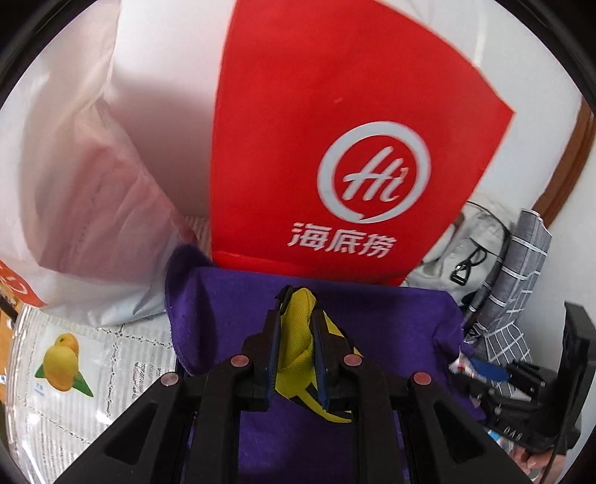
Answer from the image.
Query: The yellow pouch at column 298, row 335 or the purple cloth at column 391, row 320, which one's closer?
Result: The yellow pouch
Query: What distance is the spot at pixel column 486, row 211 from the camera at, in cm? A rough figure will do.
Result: ~20 cm
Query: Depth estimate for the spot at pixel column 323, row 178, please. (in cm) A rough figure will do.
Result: ~15 cm
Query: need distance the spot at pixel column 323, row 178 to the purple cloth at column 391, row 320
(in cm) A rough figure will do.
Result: ~20 cm
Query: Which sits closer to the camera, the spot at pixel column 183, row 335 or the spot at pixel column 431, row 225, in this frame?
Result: The spot at pixel column 183, row 335
